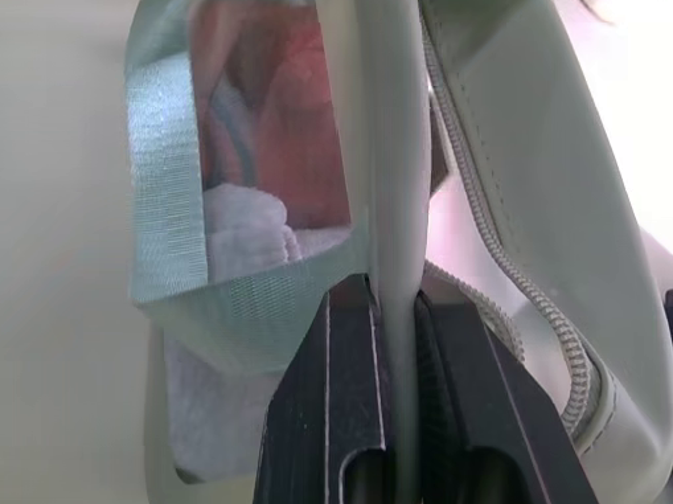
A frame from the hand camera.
> I want to know how far pixel (603, 155) is from the camera.
A. 3.5 cm
B. 6.8 cm
C. 13.2 cm
C
> What's the camera depth reading for pixel (451, 319)?
A. 13.9 cm
B. 7.3 cm
B
> please estimate depth for pixel (411, 146)
A. 22.2 cm
B. 8.6 cm
C. 35.6 cm
D. 13.8 cm
B
> Tell me the distance between the camera and pixel (376, 213).
A. 1.9 cm
B. 8.4 cm
C. 4.0 cm
B
> Depth of pixel (180, 208) from the viewer?
A. 29.5 cm
B. 14.7 cm
B
> So how far away from us is pixel (619, 417) in this picture?
A. 7.0 cm
B. 4.8 cm
C. 10.0 cm
D. 3.3 cm
C
